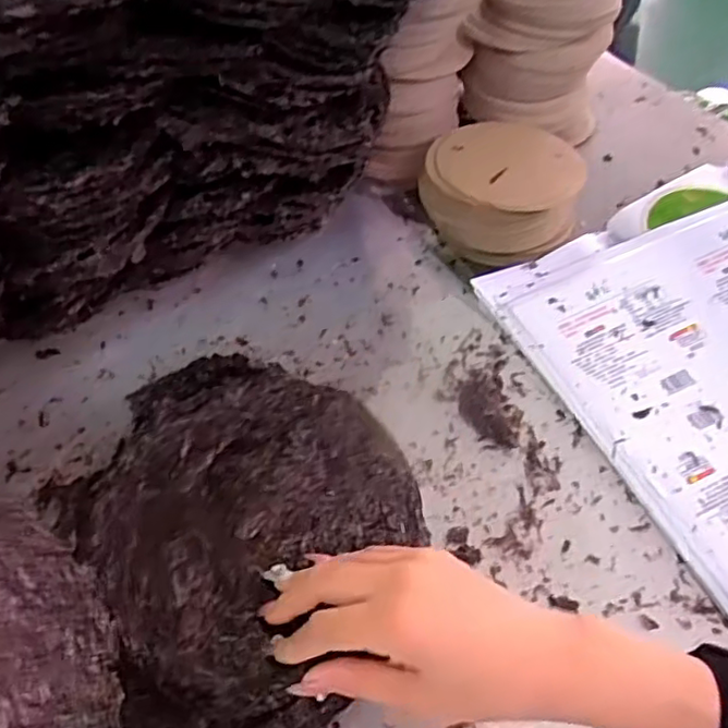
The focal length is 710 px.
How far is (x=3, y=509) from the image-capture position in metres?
0.30

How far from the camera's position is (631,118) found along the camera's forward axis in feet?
2.99

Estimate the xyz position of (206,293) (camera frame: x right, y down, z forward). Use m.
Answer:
(-0.152, -0.068, 0.686)

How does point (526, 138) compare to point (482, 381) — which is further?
point (526, 138)

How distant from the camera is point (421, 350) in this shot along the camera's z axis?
0.65 meters

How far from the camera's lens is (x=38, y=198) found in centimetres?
50.1

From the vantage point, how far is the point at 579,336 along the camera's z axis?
64.6cm

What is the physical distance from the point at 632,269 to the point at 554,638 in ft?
1.45

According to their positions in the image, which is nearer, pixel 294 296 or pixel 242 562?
pixel 242 562

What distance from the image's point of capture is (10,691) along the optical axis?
277 mm

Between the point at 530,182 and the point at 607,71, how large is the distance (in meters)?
0.42

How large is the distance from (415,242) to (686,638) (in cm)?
44.9

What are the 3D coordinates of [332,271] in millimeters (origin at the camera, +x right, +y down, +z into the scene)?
(-31, -91, 705)

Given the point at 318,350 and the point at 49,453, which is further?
the point at 318,350

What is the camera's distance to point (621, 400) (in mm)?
611

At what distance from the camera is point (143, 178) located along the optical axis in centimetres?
55.3

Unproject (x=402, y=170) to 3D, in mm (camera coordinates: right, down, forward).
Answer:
(43, -213, 782)

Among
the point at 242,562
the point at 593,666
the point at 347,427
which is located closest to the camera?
the point at 593,666

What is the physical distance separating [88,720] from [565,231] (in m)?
0.62

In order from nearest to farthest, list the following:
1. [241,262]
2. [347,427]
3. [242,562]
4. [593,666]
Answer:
1. [593,666]
2. [242,562]
3. [347,427]
4. [241,262]

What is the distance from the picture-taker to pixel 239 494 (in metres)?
0.44

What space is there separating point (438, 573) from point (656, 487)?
287 millimetres

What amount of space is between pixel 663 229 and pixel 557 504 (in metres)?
0.33
